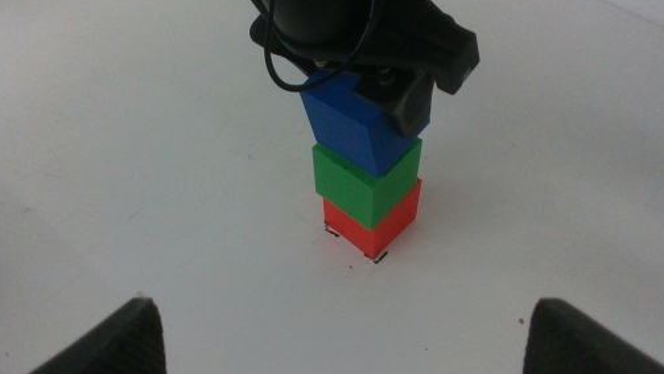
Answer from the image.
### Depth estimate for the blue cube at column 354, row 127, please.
The camera is separated from the blue cube at column 354, row 127 by 32.4 cm.

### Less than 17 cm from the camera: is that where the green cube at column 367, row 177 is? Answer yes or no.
no

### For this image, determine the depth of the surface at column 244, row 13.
The scene depth at the surface at column 244, row 13 is 60.5 cm.

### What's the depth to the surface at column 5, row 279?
Measured from the camera, the surface at column 5, row 279 is 44.7 cm away.

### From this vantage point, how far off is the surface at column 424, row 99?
The depth of the surface at column 424, row 99 is 31.4 cm.

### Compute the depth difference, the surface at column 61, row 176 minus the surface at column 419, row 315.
The depth offset of the surface at column 61, row 176 relative to the surface at column 419, row 315 is 7.7 cm.

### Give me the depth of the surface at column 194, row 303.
The camera's distance to the surface at column 194, row 303 comes out to 43.1 cm.

